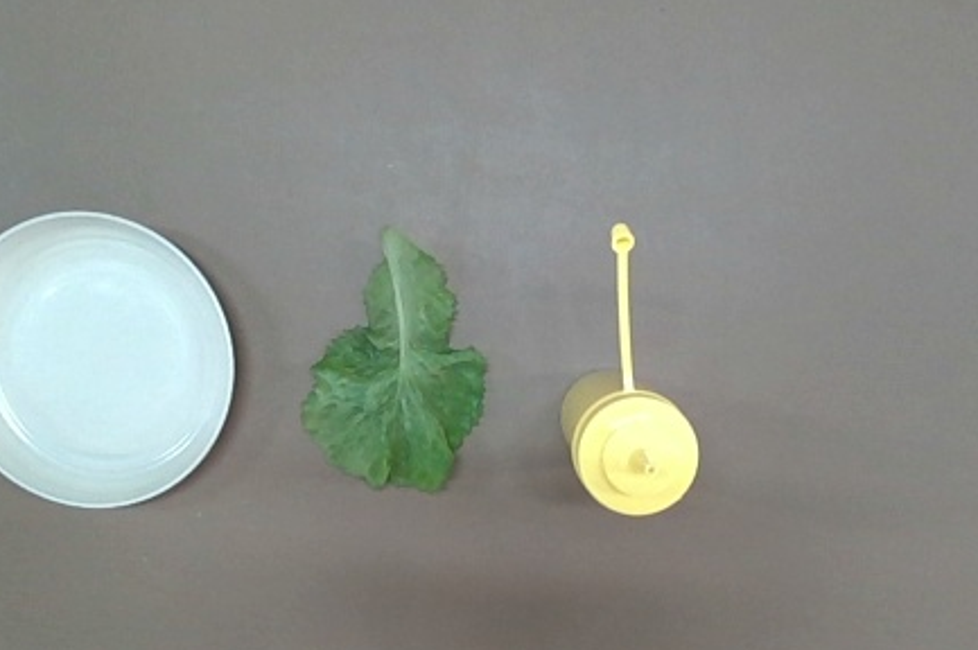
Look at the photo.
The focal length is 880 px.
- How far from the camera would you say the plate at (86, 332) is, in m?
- Roughly 0.597 m.
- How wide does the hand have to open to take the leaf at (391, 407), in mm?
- Just about 110 mm.
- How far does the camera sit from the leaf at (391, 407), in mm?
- About 596 mm from the camera.
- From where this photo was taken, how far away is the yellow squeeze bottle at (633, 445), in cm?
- About 43.5 cm from the camera.
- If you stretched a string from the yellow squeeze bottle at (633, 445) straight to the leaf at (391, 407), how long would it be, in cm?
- ~21.4 cm
